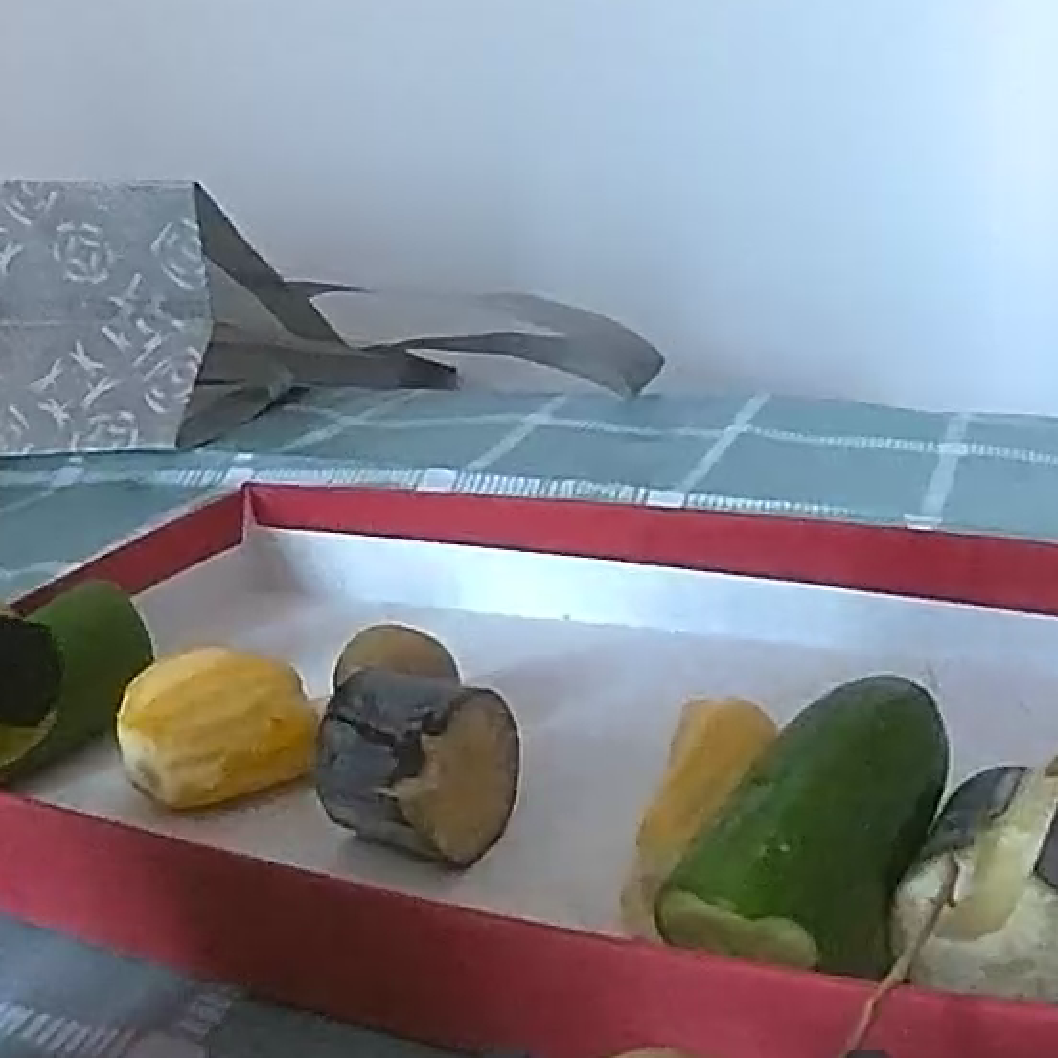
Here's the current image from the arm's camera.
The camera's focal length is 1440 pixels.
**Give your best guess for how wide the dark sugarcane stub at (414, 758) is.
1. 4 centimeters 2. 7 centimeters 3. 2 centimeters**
1.

